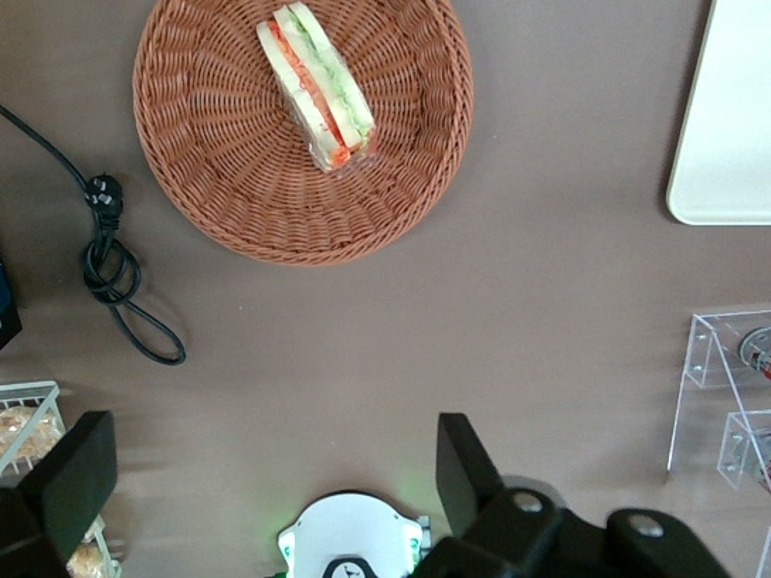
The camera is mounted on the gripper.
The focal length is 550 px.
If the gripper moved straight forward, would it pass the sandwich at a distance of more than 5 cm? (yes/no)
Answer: yes
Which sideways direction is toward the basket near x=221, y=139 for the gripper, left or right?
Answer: left
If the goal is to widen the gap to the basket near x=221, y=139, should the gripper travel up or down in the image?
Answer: down
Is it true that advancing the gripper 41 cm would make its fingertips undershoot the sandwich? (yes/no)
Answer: no
